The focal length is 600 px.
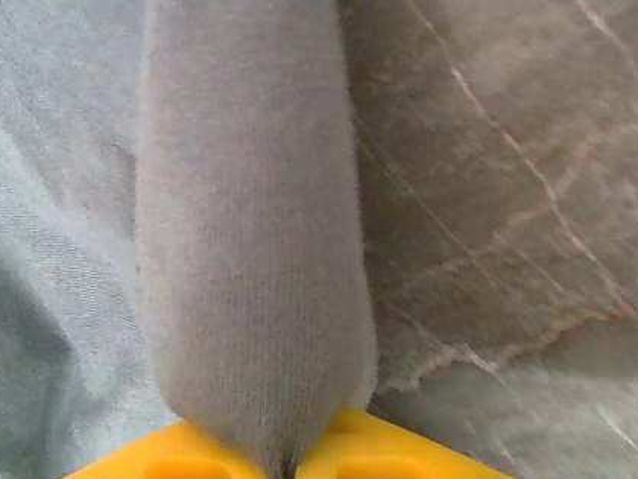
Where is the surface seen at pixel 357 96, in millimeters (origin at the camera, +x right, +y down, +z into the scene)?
(6, -23, 97)

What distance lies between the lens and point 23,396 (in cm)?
16.9

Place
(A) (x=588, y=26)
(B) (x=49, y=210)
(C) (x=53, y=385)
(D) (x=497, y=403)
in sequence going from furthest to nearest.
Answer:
(C) (x=53, y=385), (B) (x=49, y=210), (D) (x=497, y=403), (A) (x=588, y=26)

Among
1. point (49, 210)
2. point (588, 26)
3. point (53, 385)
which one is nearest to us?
point (588, 26)

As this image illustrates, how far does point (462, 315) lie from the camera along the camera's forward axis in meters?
0.107

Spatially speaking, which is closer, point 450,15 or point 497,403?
point 450,15

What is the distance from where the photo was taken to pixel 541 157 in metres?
0.087

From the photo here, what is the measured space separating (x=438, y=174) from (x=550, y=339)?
3.3 cm

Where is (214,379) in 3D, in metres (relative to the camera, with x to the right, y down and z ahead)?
(-0.014, 0.019, 0.080)

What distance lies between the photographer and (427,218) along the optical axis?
101 mm

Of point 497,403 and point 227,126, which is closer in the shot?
point 227,126

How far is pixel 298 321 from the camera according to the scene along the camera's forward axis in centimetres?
7.9

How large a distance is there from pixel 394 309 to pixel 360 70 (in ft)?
0.147

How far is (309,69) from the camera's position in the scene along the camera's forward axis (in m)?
0.081

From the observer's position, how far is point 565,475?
111 mm

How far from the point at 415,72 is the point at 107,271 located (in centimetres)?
8.6

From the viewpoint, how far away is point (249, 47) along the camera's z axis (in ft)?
0.261

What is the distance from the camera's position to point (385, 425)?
8.1 cm

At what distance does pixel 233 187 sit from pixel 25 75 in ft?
0.229

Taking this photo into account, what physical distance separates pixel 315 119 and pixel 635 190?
45 millimetres

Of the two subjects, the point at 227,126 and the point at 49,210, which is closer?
the point at 227,126

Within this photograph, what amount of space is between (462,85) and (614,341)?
0.151 ft

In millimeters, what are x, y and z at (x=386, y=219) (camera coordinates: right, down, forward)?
(12, -4, 105)
